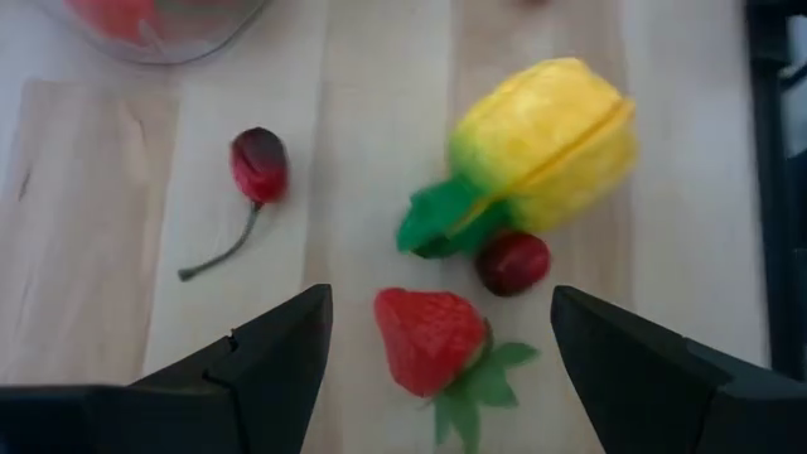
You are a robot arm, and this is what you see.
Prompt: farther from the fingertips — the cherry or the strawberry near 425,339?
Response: the cherry

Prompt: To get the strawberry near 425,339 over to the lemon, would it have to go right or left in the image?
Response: right

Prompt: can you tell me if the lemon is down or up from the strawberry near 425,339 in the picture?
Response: up

